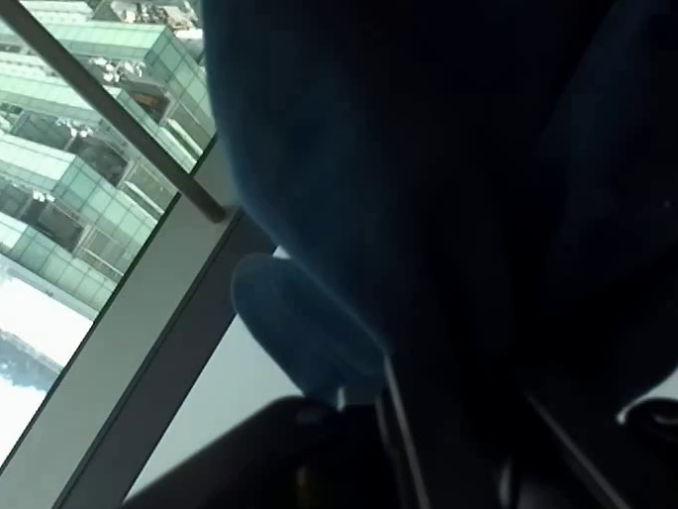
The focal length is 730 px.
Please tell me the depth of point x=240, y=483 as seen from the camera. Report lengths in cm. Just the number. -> 10.0
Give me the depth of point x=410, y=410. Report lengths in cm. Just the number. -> 11.6
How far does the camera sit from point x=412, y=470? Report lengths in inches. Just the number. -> 3.8
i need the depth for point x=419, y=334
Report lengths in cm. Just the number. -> 13.8
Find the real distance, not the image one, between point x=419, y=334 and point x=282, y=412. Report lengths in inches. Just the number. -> 1.3
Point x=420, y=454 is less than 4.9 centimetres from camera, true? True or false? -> False.
